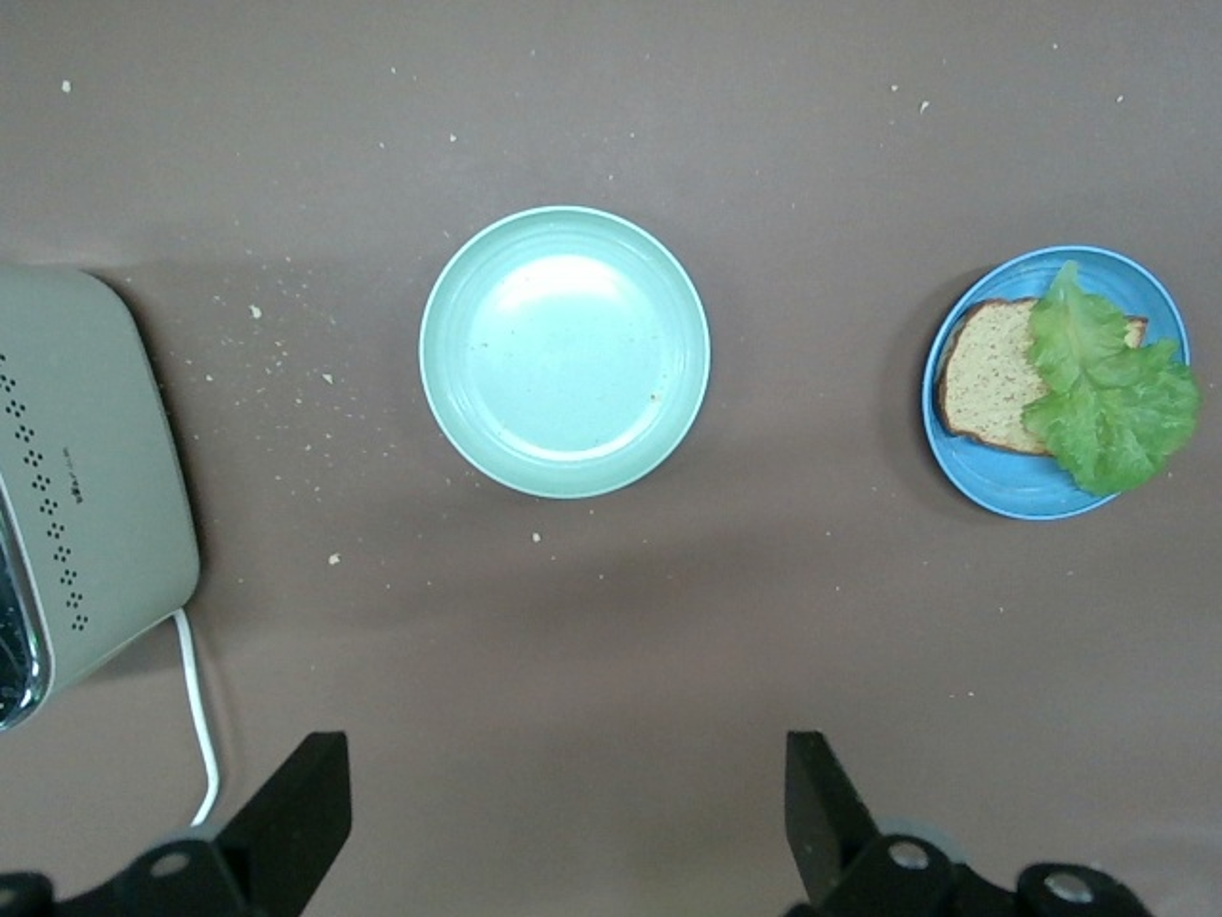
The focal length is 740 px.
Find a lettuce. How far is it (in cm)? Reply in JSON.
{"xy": [1117, 409], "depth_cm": 52.7}
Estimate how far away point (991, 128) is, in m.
0.516
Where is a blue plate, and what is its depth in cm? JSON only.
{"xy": [562, 329], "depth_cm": 52.0}
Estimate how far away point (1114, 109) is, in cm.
51.8
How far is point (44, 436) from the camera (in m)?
0.387
